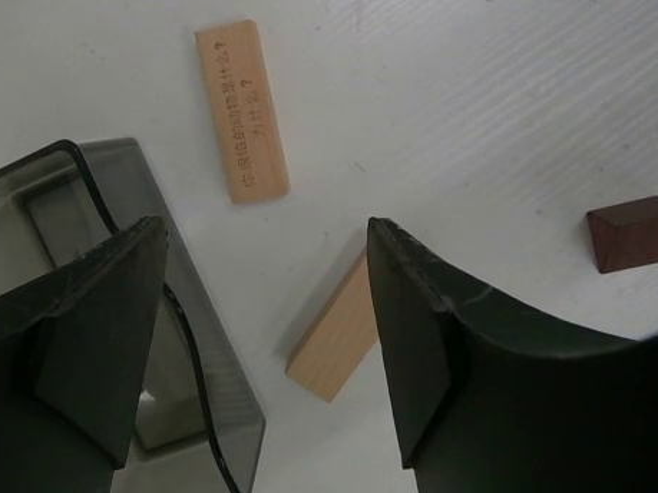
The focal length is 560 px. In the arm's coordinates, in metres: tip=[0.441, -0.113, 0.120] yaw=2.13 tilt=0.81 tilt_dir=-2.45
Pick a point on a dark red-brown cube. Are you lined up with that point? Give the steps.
Dark red-brown cube: pixel (634, 232)
Spot straight below the gripper: (303, 185)
Offset right in the picture ≈ 0.130 m
Offset up in the picture ≈ -0.014 m
Picture right, in the arm's axes = (cos(yaw), sin(yaw)) = (cos(2.13), sin(2.13)) = (-0.531, 0.848)
Picture up, in the arm's axes = (-sin(yaw), cos(yaw)) = (-0.848, -0.531)
Move = offset right × picture right + offset up × picture up = 0.130 × (-0.531, 0.848) + (-0.014) × (-0.848, -0.531) = (-0.057, 0.118) m
New position = tip + move = (0.441, -0.113) + (-0.057, 0.118) = (0.384, 0.005) m
Length of the move = √((-0.057)² + 0.118²) = 0.131 m
Lined up (within 0.02 m)? 0.131 ≥ 0.02, so no
